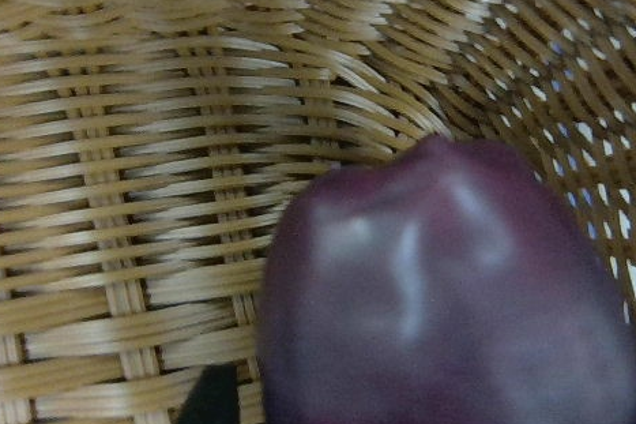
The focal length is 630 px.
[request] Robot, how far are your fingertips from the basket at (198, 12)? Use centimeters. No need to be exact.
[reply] 11 cm
